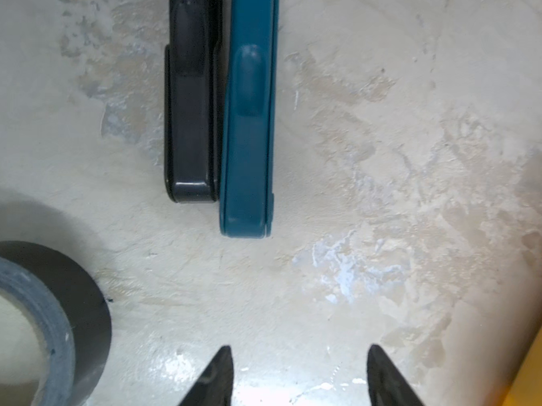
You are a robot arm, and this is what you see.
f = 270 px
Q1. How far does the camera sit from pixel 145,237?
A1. 17.2 centimetres

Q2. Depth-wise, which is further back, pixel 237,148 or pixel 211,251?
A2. pixel 211,251

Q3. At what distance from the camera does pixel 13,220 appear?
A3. 17.2 centimetres

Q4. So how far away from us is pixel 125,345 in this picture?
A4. 17.0 centimetres

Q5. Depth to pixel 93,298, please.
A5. 16.3 centimetres

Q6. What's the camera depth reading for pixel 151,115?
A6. 17.4 centimetres

